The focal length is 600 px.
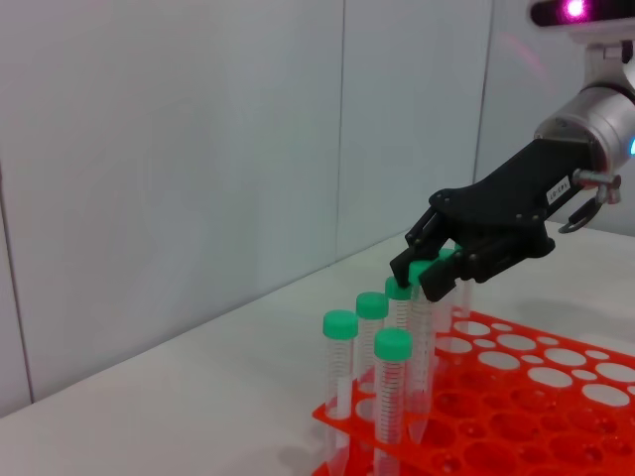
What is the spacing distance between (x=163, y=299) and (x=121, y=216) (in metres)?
0.095

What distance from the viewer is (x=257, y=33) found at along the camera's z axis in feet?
1.851

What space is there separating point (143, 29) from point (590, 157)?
13.41 inches

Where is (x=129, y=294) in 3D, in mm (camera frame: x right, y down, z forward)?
(-156, 46, 524)

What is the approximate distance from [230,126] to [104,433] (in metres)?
0.288

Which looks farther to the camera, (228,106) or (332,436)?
(228,106)

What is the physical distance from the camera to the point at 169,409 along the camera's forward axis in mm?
461

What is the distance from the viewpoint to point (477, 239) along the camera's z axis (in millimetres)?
384

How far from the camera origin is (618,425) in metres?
0.370

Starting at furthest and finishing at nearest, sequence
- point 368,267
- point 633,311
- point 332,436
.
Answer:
point 368,267, point 633,311, point 332,436

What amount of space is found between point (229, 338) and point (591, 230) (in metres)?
0.604

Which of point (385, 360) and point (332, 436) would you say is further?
point (332, 436)

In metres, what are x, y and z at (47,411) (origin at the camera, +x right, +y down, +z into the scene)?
(-0.197, 0.127, 0.456)

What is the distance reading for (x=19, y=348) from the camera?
45.9cm

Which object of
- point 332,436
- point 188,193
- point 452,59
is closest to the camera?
point 332,436

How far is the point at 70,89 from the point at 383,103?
0.414m

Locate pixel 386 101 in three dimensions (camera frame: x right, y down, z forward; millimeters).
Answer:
(95, -175, 758)

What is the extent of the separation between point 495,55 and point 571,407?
26.99 inches

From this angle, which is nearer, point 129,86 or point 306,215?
point 129,86

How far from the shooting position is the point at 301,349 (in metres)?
0.550

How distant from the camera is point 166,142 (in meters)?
0.515

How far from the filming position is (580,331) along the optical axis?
599mm

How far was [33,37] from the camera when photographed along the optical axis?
411mm
